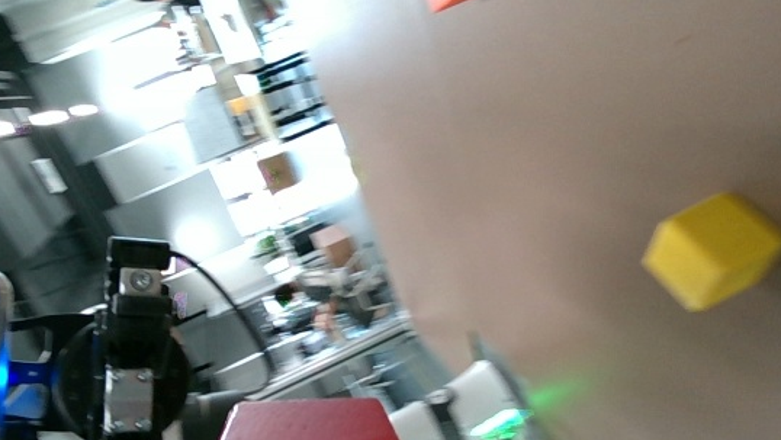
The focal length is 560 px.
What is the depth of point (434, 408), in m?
1.011
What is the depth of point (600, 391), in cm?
67.8
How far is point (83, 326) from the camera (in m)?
0.293
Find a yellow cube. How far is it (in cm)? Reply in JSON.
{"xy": [714, 249], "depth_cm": 34.8}
